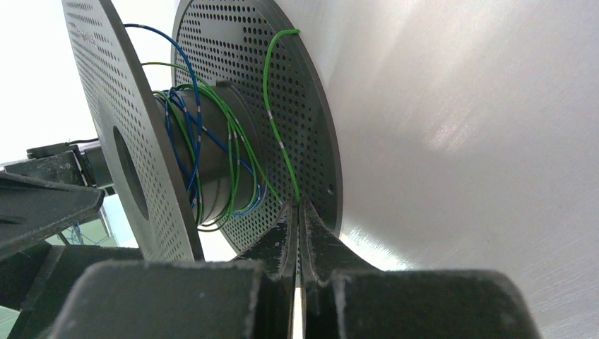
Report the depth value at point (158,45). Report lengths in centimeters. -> 26.5
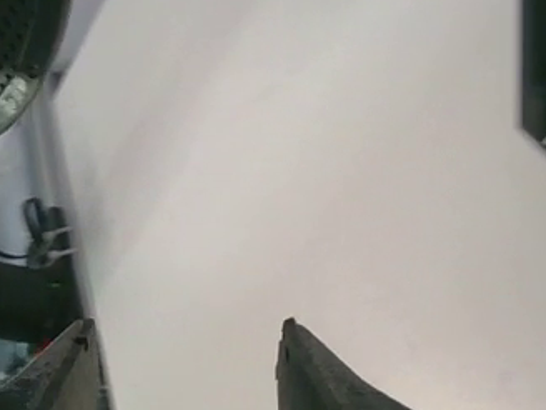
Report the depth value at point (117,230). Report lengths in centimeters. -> 54.6
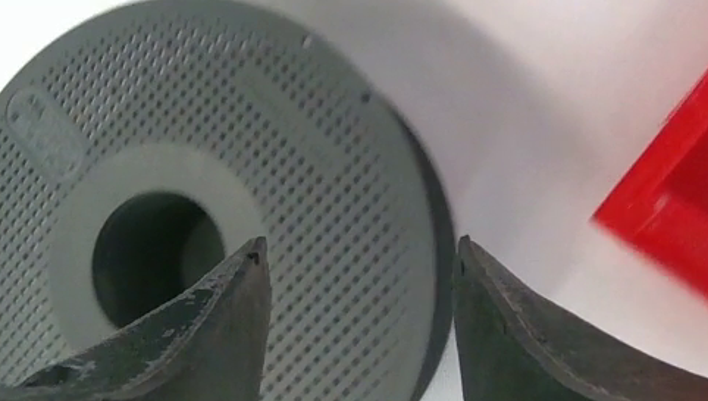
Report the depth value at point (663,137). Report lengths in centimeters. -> 18.4
